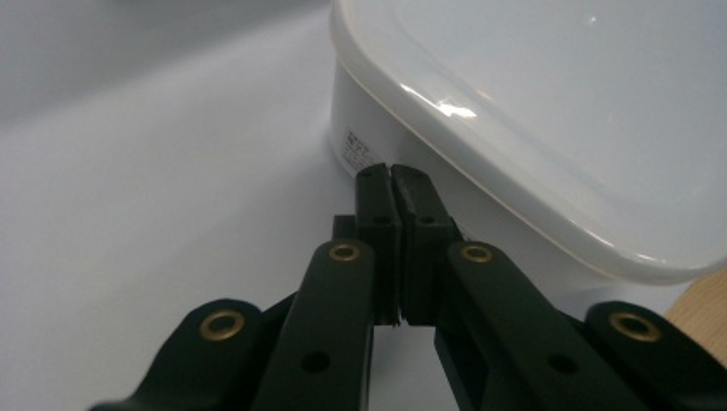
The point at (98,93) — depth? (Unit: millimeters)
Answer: 138 mm
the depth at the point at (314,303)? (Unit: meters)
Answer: 0.063 m
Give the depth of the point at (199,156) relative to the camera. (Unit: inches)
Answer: 5.3 in
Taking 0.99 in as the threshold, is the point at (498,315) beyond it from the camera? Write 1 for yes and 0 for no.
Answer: 1
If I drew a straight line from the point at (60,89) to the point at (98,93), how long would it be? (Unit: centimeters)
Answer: 1.3 cm
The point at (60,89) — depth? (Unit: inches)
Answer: 5.4 in
